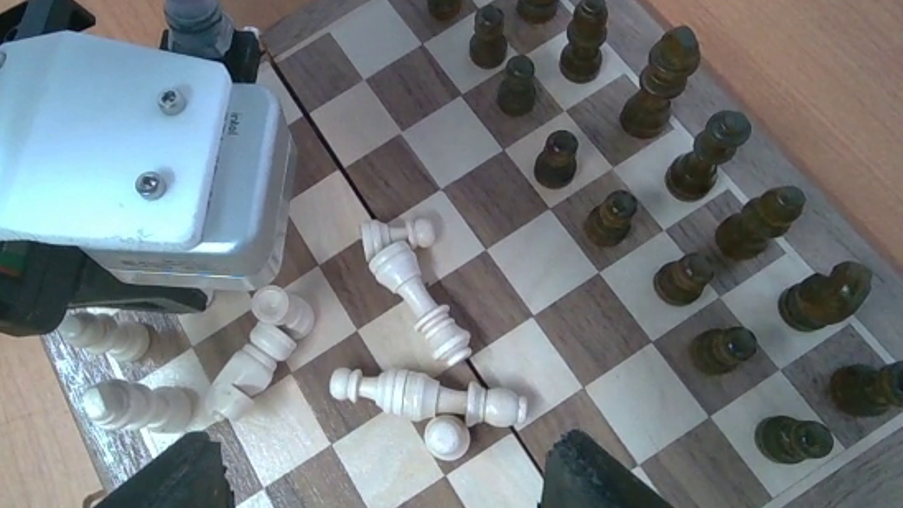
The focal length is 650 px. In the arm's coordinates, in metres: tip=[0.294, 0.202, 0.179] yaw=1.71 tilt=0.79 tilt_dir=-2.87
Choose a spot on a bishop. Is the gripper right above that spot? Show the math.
Bishop: pixel (425, 396)
Going straight down, the gripper lands at: (436, 463)
Error right in the image ≈ -0.002 m
Error up in the image ≈ 0.021 m
Image right, in the arm's axes = (cos(yaw), sin(yaw)) = (cos(1.71), sin(1.71)) = (-0.139, 0.990)
Image up, in the arm's axes = (-sin(yaw), cos(yaw)) = (-0.990, -0.139)
Move = error right · image right + error up · image up = -0.002 · (-0.139, 0.990) + 0.021 · (-0.990, -0.139) = (-0.021, -0.005) m
Goal = tip + move = (0.294, 0.202) + (-0.021, -0.005) = (0.273, 0.197) m
Length of the move = √((-0.021)² + (-0.005)²) = 0.022 m
Lined up (within 0.02 m)? 0.022 ≥ 0.02, so no
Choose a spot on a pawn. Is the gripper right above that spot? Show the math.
Pawn: pixel (397, 239)
Going straight down, the gripper lands at: (436, 463)
Error right in the image ≈ -0.012 m
Error up in the image ≈ 0.078 m
Image right, in the arm's axes = (cos(yaw), sin(yaw)) = (cos(1.71), sin(1.71)) = (-0.139, 0.990)
Image up, in the arm's axes = (-sin(yaw), cos(yaw)) = (-0.990, -0.139)
Move = error right · image right + error up · image up = -0.012 · (-0.139, 0.990) + 0.078 · (-0.990, -0.139) = (-0.076, -0.023) m
Goal = tip + move = (0.294, 0.202) + (-0.076, -0.023) = (0.218, 0.179) m
Length of the move = √((-0.076)² + (-0.023)²) = 0.079 m
Lined up (within 0.02 m)? 0.079 ≥ 0.02, so no
